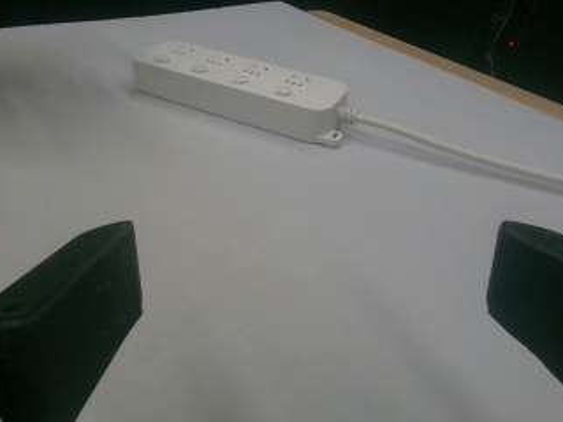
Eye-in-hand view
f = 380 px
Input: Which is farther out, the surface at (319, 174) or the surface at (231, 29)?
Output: the surface at (231, 29)
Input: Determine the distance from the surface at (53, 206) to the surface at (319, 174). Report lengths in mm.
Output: roughly 181 millimetres
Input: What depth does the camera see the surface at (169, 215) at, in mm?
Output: roughly 240 millimetres
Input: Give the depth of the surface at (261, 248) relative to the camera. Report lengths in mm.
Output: roughly 225 millimetres
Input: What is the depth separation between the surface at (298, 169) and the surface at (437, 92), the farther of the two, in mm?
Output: roughly 140 millimetres
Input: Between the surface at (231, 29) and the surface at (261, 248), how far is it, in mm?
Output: roughly 426 millimetres
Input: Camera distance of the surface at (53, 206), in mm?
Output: roughly 235 millimetres
